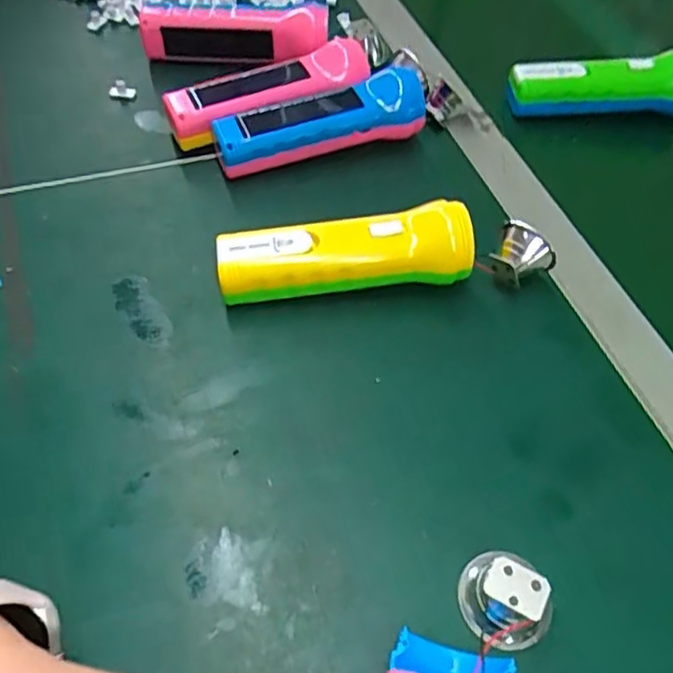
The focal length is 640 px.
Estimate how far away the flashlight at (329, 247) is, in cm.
40.9
